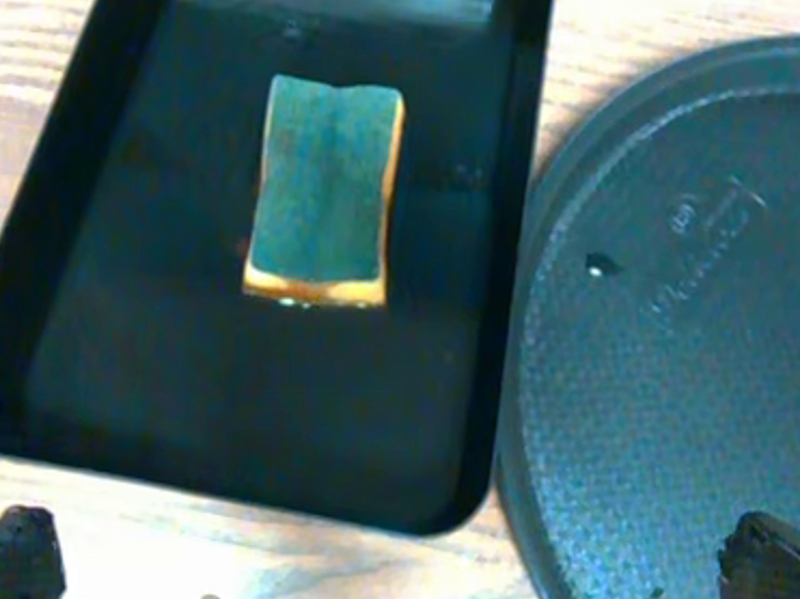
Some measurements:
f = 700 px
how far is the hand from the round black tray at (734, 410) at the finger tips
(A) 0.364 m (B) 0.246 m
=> (B)
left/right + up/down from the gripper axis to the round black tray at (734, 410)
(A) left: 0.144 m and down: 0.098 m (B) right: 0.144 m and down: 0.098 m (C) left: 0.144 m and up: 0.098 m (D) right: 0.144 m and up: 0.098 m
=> (B)
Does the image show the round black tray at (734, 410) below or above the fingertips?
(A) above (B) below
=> (A)
